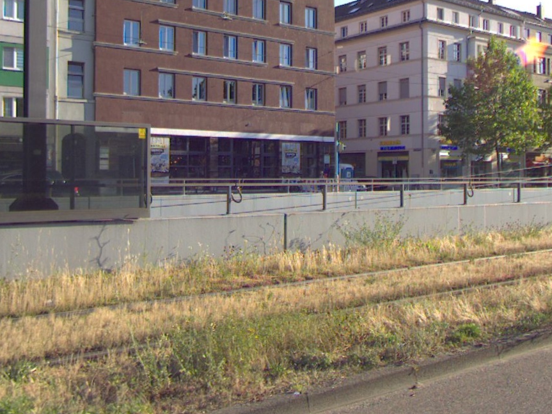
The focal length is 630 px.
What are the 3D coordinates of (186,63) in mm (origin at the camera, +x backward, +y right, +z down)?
(-42555, -6208, -9507)

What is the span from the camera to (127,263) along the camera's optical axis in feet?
26.6

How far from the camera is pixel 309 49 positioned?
50.0 metres

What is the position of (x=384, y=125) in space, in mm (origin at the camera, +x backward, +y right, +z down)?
(-62745, 10556, -7802)

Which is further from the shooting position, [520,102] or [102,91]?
[520,102]

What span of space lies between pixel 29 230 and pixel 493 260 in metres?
6.44

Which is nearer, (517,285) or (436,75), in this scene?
(517,285)

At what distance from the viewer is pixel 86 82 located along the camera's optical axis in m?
38.3

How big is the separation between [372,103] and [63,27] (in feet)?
115

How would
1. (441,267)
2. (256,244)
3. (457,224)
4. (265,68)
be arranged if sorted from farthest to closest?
(265,68), (457,224), (256,244), (441,267)

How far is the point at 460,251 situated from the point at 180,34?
3480 centimetres

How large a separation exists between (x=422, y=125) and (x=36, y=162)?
180 ft

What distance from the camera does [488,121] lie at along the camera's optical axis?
51.9 m

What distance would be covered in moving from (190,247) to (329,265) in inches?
78.1

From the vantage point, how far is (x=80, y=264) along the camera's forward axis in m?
7.85

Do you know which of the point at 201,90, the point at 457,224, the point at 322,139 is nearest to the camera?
the point at 457,224

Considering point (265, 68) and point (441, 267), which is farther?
point (265, 68)

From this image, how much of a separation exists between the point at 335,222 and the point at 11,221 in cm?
519

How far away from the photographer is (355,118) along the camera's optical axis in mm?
66045

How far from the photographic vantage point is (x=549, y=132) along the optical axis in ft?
202

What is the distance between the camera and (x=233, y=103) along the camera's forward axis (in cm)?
4519

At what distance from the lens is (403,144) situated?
61.0 metres

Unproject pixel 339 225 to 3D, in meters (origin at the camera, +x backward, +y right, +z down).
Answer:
(-10.90, 1.06, 0.29)
